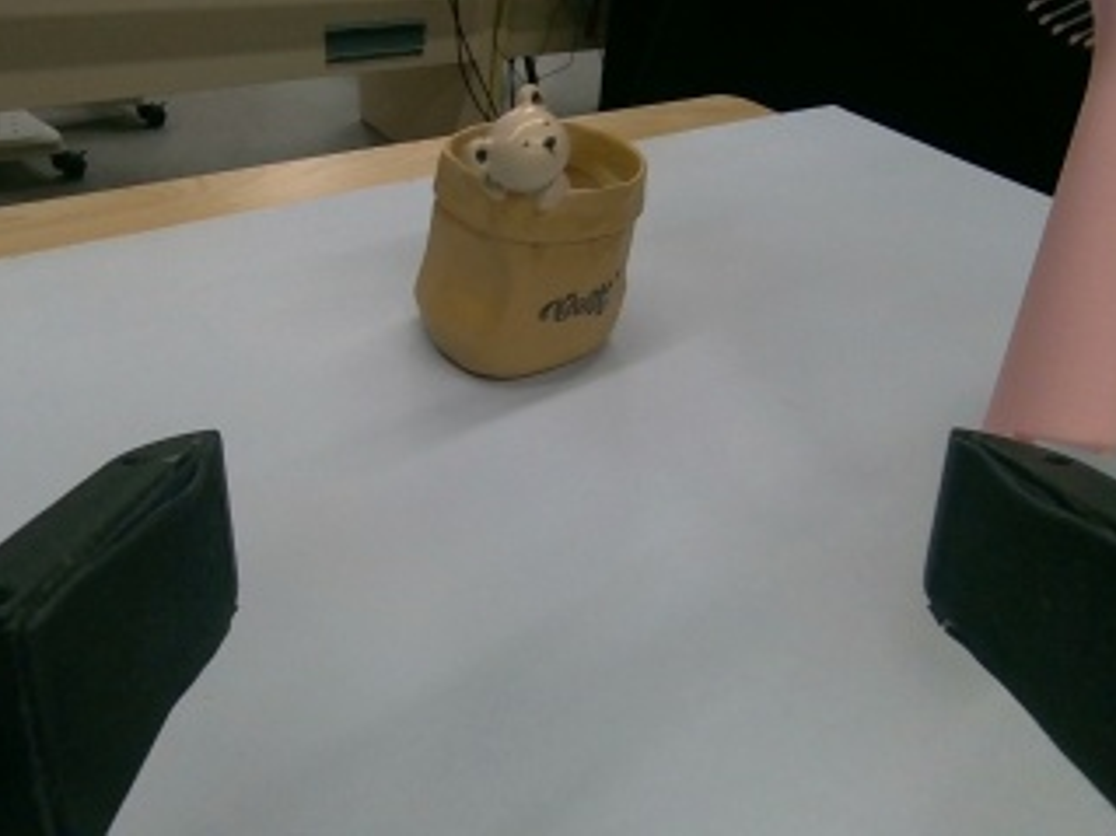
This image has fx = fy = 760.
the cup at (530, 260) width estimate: 75 millimeters
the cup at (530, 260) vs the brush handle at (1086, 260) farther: The cup
